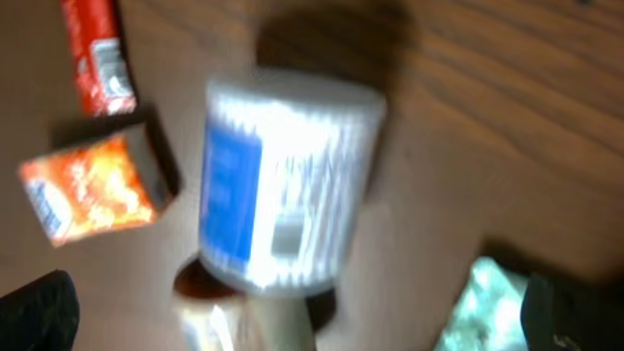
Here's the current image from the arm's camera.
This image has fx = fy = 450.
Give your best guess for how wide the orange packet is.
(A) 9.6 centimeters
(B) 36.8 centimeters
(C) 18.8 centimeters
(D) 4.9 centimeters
(D) 4.9 centimeters
